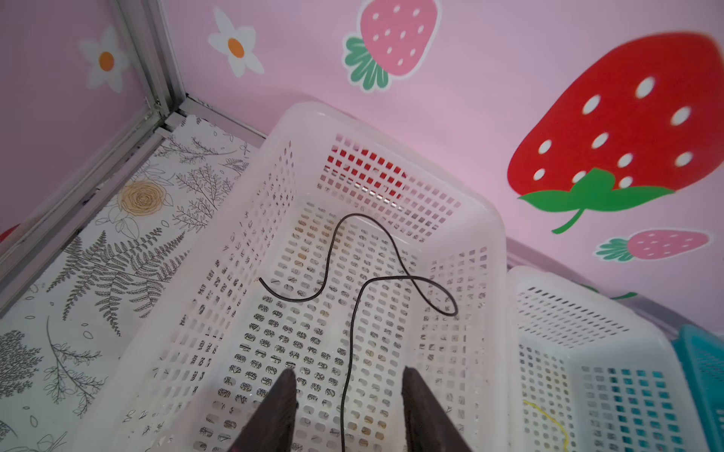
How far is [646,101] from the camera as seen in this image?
8.48 inches

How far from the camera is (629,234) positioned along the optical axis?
0.322 metres

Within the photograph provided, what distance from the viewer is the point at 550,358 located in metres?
0.372

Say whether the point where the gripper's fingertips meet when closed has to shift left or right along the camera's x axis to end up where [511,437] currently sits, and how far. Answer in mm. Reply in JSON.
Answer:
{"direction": "right", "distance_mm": 129}

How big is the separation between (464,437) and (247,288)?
0.230m

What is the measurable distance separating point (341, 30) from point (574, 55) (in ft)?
0.652

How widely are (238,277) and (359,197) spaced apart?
17.0 centimetres

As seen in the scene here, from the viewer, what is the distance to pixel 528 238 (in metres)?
0.380

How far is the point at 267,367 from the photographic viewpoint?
9.84 inches

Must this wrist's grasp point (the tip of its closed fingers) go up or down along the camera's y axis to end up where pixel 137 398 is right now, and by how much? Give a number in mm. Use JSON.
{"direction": "down", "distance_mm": 36}

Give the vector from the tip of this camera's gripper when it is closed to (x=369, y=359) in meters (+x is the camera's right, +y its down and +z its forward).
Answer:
(0.021, 0.075, 0.188)

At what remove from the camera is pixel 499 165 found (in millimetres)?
301

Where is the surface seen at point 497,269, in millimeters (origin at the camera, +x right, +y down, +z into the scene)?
(151, 31, 261)

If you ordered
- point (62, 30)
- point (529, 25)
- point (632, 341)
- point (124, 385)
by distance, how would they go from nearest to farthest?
point (124, 385), point (529, 25), point (62, 30), point (632, 341)

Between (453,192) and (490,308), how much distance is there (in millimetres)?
123

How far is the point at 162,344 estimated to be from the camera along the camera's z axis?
15.4cm

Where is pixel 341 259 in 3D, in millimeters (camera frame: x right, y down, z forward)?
(-13, 25, 313)

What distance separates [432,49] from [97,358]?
38.6 cm

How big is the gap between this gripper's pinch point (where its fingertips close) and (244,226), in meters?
0.158

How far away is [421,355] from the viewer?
0.946 ft

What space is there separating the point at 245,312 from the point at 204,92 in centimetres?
28.2

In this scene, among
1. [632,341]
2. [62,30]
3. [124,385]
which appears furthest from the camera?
[632,341]

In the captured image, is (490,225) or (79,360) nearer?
(79,360)

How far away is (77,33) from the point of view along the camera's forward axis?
0.775ft

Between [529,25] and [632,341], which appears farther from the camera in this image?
[632,341]

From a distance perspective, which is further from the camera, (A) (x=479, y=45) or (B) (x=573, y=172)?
(B) (x=573, y=172)

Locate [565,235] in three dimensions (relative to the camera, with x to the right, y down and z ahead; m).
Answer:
(0.299, -0.003, 0.353)
